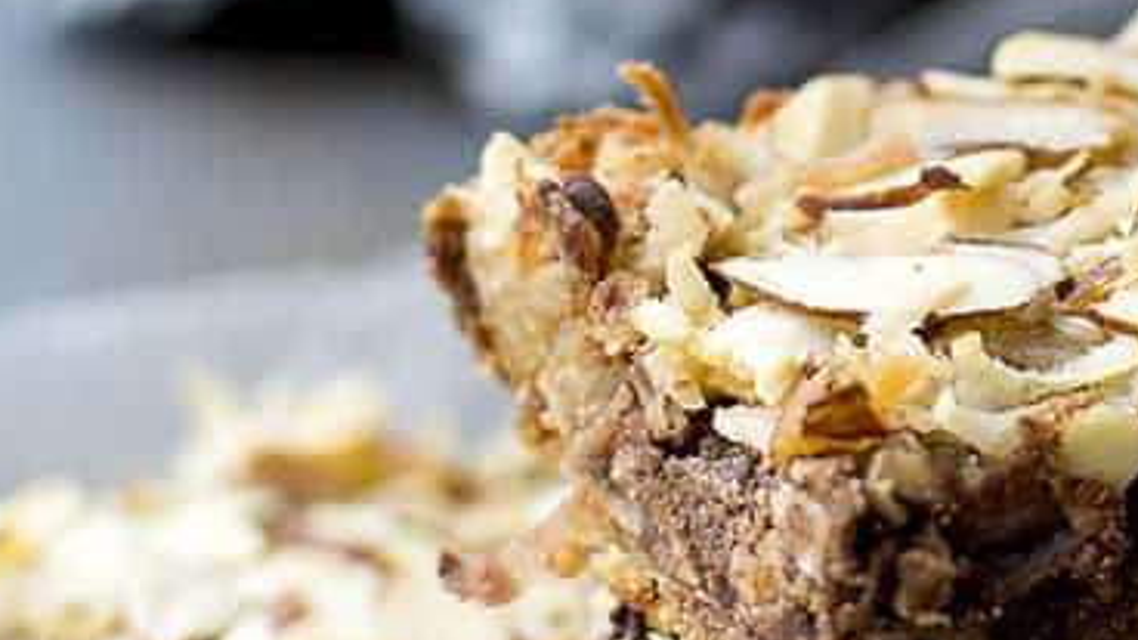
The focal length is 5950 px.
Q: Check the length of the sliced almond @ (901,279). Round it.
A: 2 cm
